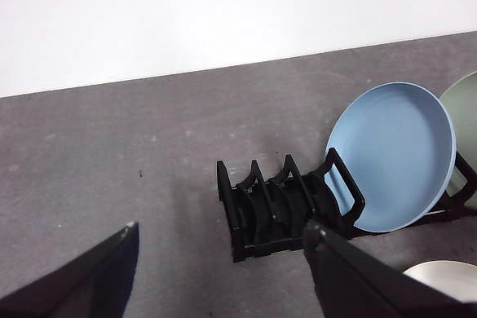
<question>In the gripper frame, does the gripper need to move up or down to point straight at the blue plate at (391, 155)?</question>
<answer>down</answer>
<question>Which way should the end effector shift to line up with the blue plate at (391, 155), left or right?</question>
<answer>right</answer>
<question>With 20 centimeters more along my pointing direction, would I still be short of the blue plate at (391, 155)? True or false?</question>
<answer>true</answer>
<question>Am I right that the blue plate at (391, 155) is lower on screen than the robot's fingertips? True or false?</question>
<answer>false</answer>
